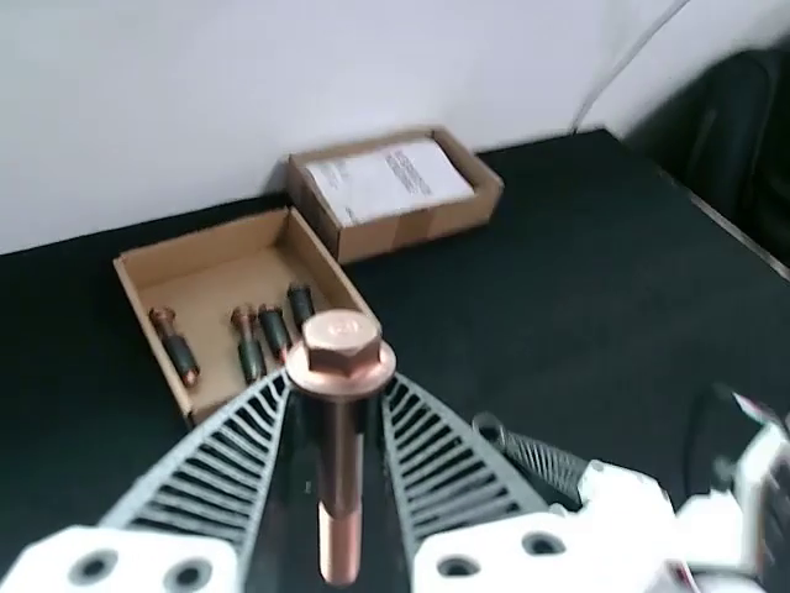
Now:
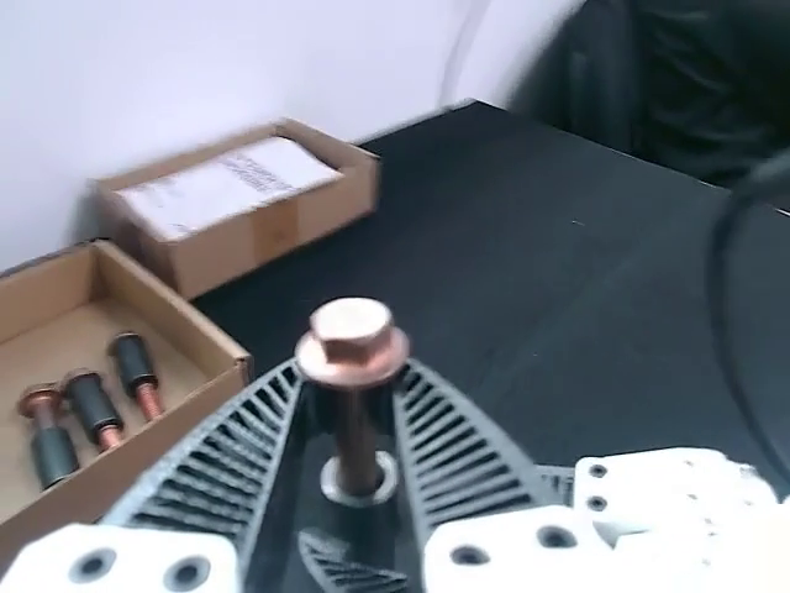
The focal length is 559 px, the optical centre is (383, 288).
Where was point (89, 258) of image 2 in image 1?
[283, 220]
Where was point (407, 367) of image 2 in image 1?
on the gripper
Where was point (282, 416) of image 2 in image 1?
on the gripper
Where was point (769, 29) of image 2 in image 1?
out of view
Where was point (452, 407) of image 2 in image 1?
on the gripper
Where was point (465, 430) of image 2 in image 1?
on the gripper
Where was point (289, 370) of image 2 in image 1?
on the gripper
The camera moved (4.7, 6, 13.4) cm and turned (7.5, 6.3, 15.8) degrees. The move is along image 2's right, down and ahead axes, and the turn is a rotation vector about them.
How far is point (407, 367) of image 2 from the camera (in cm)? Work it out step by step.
Match in image 1: it moves with the camera, so can't triangulate
Depth ~ 11.8 cm
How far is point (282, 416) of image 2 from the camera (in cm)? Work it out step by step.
Match in image 1: it moves with the camera, so can't triangulate
Depth ~ 10.7 cm
